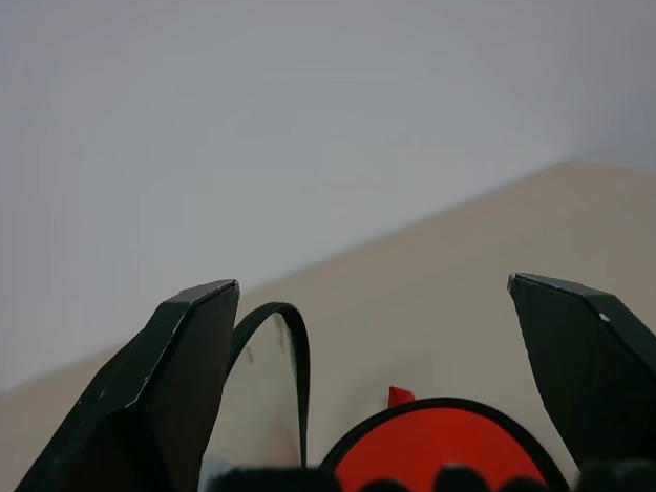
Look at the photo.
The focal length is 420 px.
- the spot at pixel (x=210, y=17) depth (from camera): 484 mm.
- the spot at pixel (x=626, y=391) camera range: 65 mm.
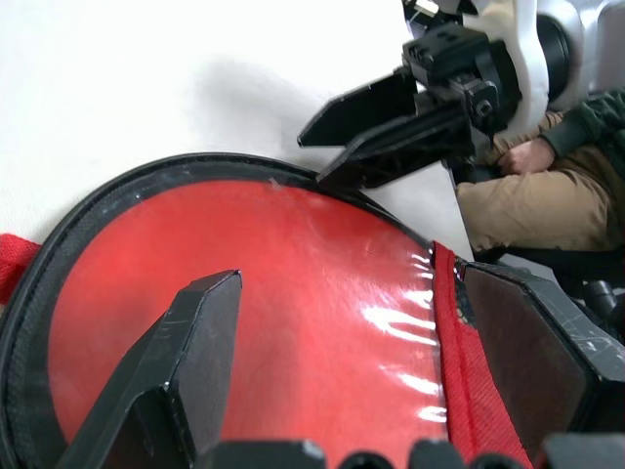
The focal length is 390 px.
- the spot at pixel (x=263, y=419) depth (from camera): 133 mm.
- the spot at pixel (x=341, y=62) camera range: 308 mm.
